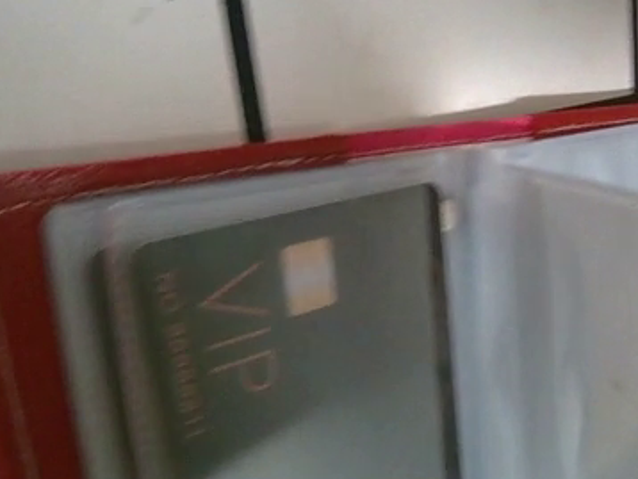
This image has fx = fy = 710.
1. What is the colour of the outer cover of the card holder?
Red
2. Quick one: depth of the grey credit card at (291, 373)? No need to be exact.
approx. 11 centimeters
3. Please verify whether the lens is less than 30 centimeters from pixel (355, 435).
yep
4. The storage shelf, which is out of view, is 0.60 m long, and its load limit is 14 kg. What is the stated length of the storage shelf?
0.60 m
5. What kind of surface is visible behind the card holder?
A pale surface with dark dividing lines
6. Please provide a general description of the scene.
An open red card holder with stitched edges and clear plastic sleeves fills most of the view. One sleeve contains a dark grey card bearing a chip and the letters VIP, turned on its side. A pale surface with dark lines is visible behind the holder, and the image is somewhat blurred.
